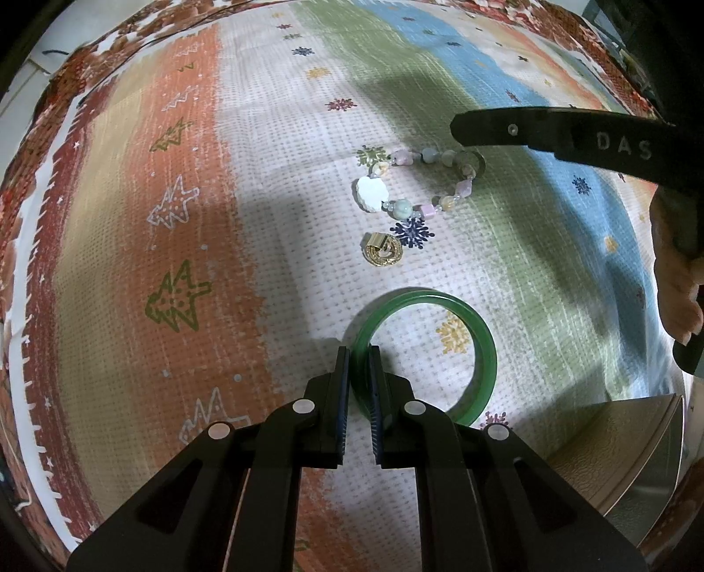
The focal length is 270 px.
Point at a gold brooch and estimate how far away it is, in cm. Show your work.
Position in the image: (379, 243)
Edge pixels: (365, 246), (401, 255)
Apparent size = √((401 − 365)² + (255 − 246)²) = 37 px
True size ≈ 1.9 cm
Depth = focal length × true size ÷ apparent size = 270 × 1.9 ÷ 37 = 13.9 cm
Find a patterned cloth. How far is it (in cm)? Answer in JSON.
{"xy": [184, 257], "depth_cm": 12.8}
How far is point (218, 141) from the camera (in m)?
0.151
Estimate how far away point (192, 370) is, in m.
0.112
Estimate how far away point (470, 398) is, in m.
0.121
